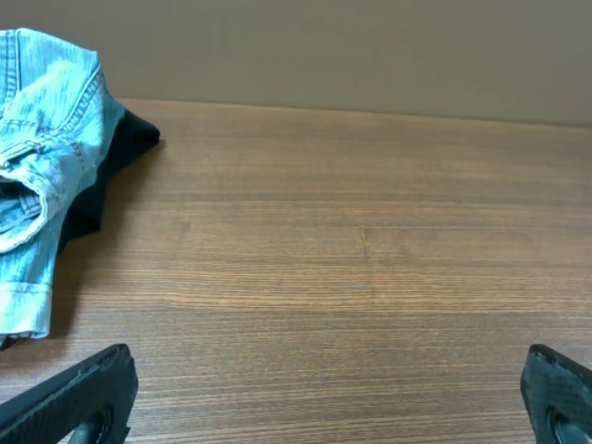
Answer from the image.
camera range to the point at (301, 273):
336 millimetres
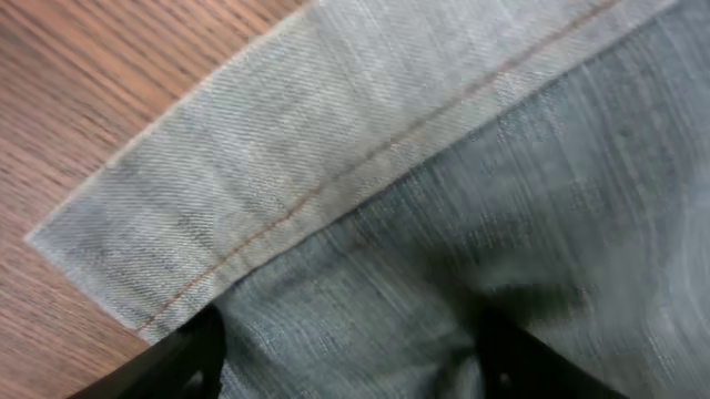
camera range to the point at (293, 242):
93 millimetres
